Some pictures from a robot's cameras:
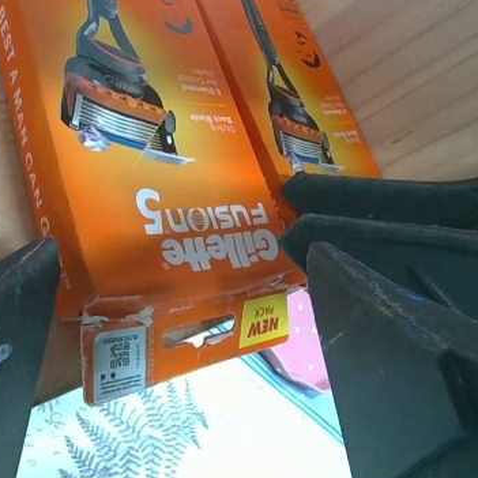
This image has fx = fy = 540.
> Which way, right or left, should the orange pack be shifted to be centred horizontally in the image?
right
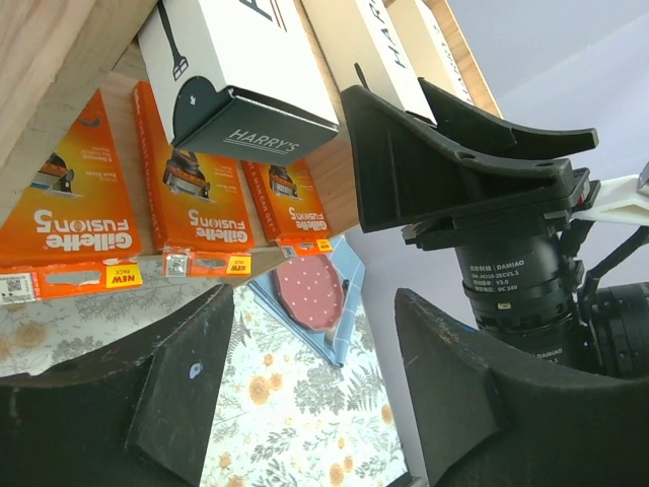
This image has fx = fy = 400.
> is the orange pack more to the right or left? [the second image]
left
